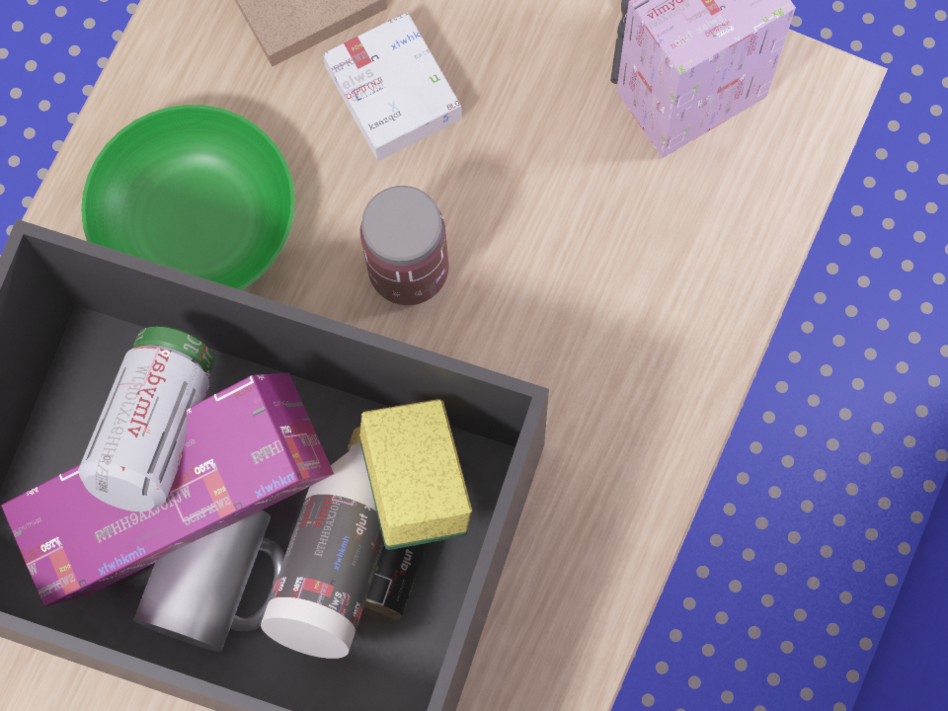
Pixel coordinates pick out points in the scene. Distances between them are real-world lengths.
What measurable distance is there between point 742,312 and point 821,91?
0.192 meters

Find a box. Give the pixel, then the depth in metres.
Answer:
(698,63), 1.375 metres

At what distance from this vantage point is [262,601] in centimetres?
144.1

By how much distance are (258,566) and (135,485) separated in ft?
0.616

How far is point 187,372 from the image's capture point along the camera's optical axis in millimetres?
1324

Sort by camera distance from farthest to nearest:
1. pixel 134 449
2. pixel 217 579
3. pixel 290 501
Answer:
pixel 290 501
pixel 217 579
pixel 134 449

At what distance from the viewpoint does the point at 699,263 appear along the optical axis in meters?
1.507

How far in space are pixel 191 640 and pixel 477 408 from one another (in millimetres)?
258

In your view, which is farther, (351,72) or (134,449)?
(351,72)

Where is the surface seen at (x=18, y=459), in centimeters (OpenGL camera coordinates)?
(-33.9, -7.7, -147.2)

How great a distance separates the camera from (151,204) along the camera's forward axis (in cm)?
152.2

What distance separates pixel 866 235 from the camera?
85.41 inches

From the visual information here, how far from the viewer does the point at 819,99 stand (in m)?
1.540

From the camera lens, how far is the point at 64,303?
147.7 cm

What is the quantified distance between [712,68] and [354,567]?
43.2 centimetres

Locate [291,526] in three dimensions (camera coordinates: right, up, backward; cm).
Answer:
(-13.4, -12.6, -145.5)

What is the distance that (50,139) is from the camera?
221.4 centimetres

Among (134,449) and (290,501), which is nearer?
(134,449)
